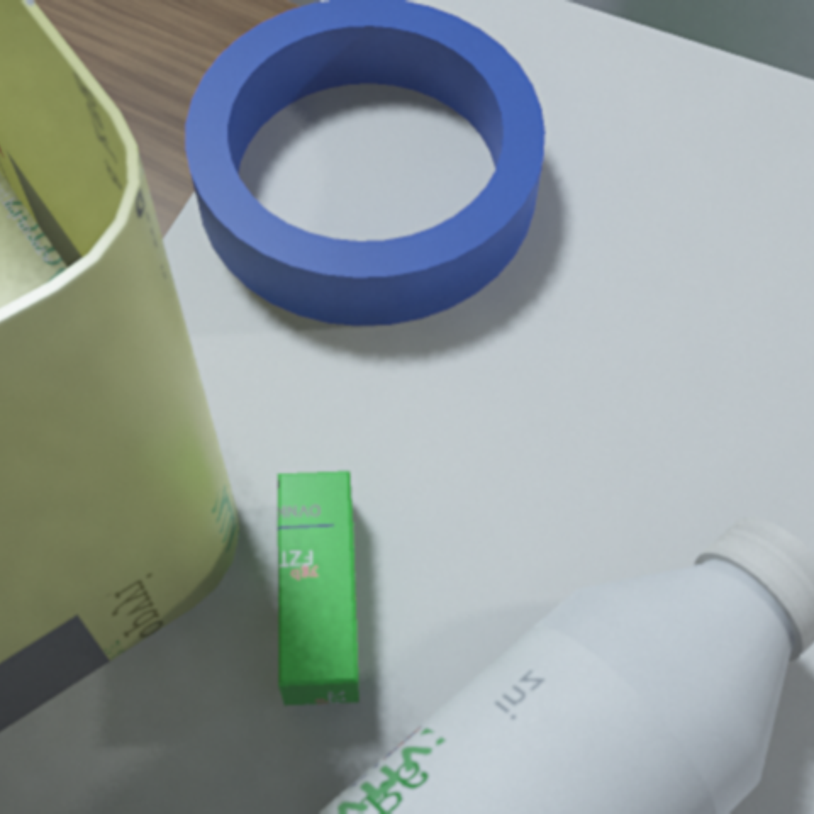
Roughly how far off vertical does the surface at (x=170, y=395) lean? 0 degrees
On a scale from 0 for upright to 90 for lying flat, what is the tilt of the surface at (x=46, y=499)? 0 degrees
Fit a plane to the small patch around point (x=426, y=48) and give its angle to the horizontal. 90 degrees
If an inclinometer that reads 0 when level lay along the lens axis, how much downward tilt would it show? 62 degrees
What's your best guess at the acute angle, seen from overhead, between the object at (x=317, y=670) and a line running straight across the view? 87 degrees
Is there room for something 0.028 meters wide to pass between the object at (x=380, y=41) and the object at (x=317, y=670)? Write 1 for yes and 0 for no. 1
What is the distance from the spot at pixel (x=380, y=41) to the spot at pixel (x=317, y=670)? 0.188 meters
